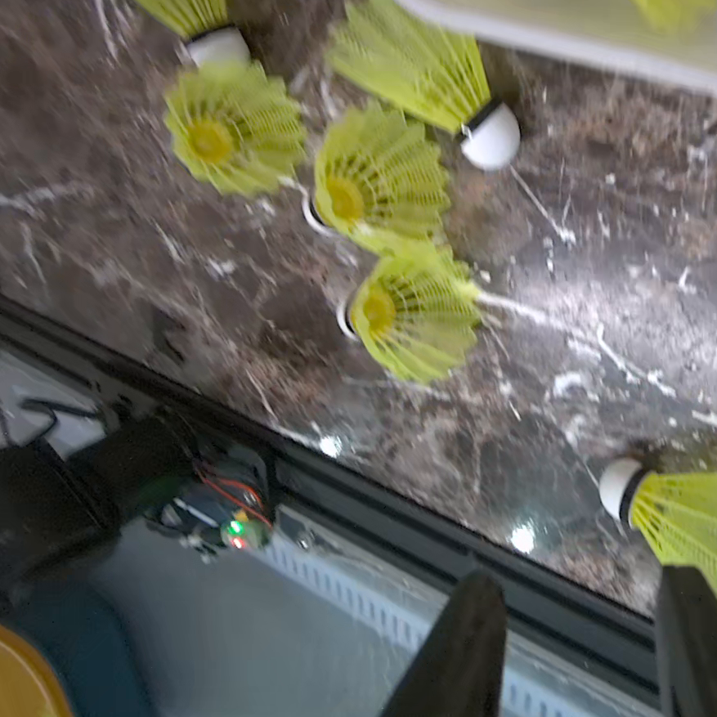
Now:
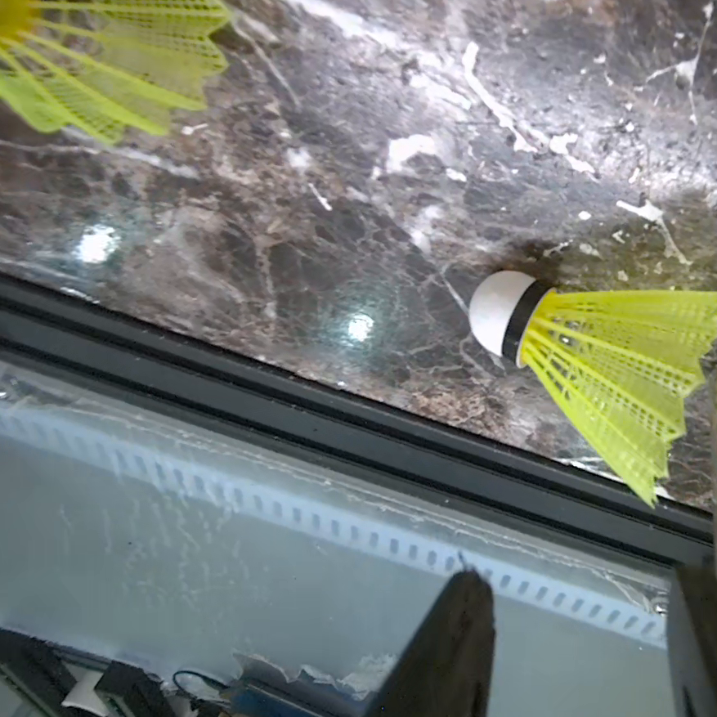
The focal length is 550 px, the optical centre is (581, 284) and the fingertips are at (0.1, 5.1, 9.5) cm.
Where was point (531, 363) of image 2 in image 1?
[637, 523]
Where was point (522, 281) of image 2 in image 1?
[632, 466]
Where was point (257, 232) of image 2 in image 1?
[476, 433]
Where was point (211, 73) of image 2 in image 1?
[468, 344]
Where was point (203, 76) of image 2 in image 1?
[464, 346]
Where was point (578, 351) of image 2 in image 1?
[665, 512]
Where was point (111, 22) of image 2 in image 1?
[426, 322]
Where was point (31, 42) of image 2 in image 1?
[390, 333]
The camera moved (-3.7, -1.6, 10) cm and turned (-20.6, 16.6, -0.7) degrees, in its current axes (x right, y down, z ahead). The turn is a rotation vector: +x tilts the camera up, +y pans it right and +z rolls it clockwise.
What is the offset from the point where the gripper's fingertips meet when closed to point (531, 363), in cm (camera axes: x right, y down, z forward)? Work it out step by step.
In image 1: (637, 523)
Lens distortion: small
Without the rotation = (637, 523) rotated by (20.6, -16.6, 0.7) degrees = (475, 312)
Disparity in x = 475 - 531 = -56 px
Pixels from centre = 475 - 581 = -106 px
Depth = (focal length * move right - pixels from centre * move ahead) / disparity = (550 * (-3.7) - (-106) * 10) / (-56) = (-2035 - (-1060)) / (-56) = -975 / (-56) = 17.4 cm
Right of the camera ~ -1.6 cm
Down from the camera ~ 2.3 cm
From the fingertips = (right, down, depth) - fingertips = (-1.6, 2.3, 17.4) - (0.1, 5.1, 9.5) = (-1.7, -2.8, 7.9) cm
If I closed now, would that point be between the fingertips? no
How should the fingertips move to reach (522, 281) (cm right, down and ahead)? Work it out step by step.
In image 1: (632, 466)
Lens distortion: small
Without the rotation = (632, 466) rotated by (20.6, -16.6, 0.7) degrees = (470, 261)
Disparity in x = 470 - 522 = -52 px
Pixels from centre = 470 - 581 = -111 px
Depth = (focal length * move right - pixels from centre * move ahead) / disparity = (550 * (-3.7) - (-111) * 10) / (-52) = (-2035 - (-1110)) / (-52) = -925 / (-52) = 17.8 cm
Right of the camera = (x - centre x) * depth / focal length = (522 - 581) * 17.8 / 550 = -1.9 cm
Down from the camera = (y - centre y) * depth / focal length = (281 - 284) * 17.8 / 550 = -0.1 cm
From the fingertips = (right, down, depth) - fingertips = (-1.9, -0.1, 17.8) - (0.1, 5.1, 9.5) = (-2.0, -5.2, 8.3) cm
If I closed now, would that point be between the fingertips? no
